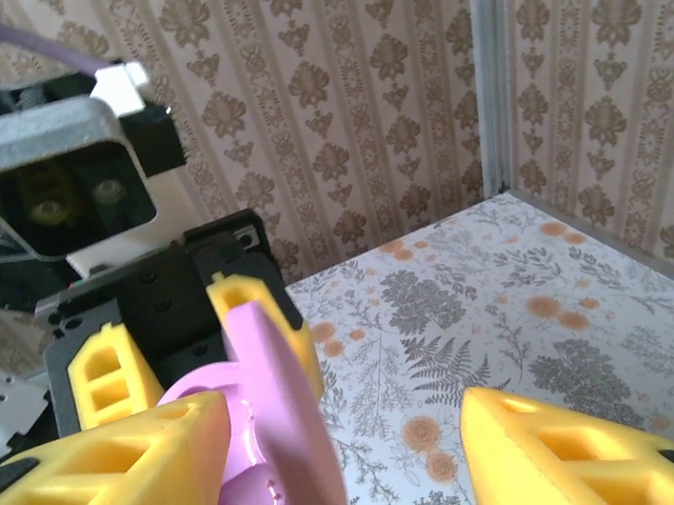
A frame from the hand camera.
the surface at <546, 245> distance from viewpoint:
25 inches
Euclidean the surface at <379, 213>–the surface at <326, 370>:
14 inches
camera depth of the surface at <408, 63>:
27 inches
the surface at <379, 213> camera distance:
32 inches
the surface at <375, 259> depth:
29 inches
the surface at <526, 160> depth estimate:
30 inches
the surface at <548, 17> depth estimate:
24 inches
